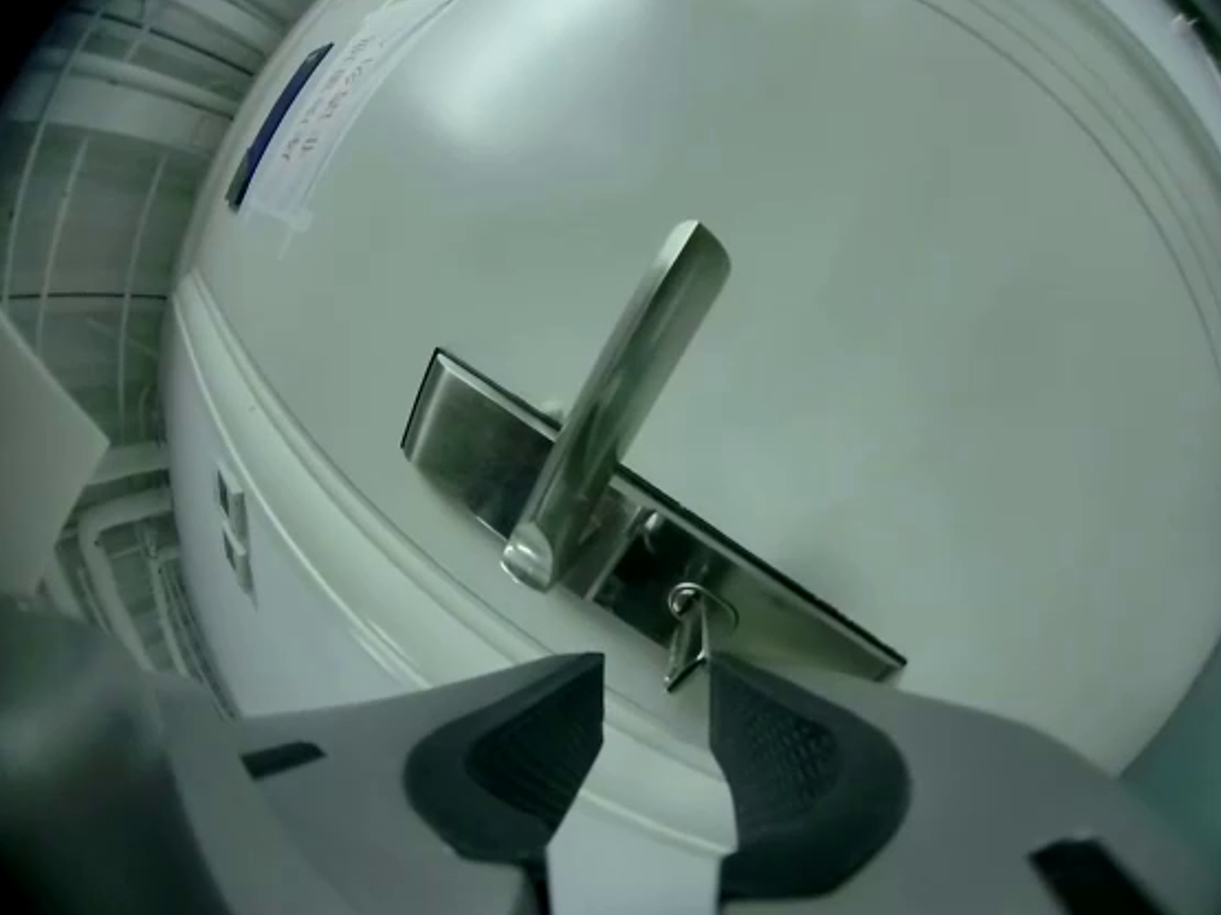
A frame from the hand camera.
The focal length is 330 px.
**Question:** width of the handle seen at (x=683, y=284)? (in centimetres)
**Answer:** 2.1 centimetres.

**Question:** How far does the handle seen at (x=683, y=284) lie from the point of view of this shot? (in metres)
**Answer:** 0.082 metres.

